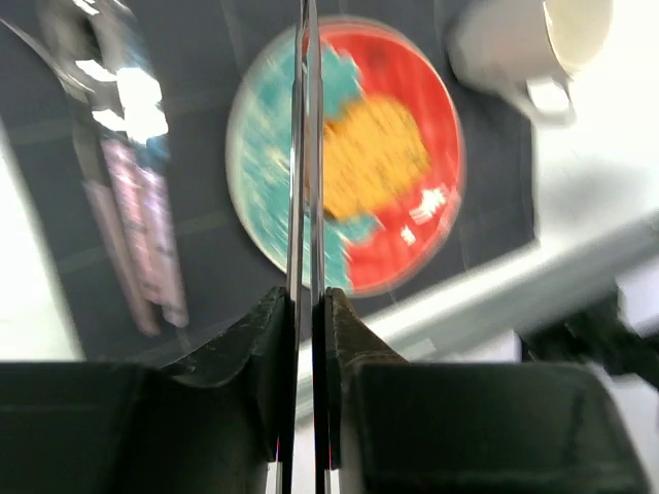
* **camera range to the spot at <451, 381>:** 3.3 cm.
* **distance from camera to the spot at <594, 98>:** 47.9 cm.
* **depth to the spot at <58, 107>:** 25.7 cm.
* **est. distance the spot at <594, 98> to the spot at <58, 107>:** 55.1 cm.
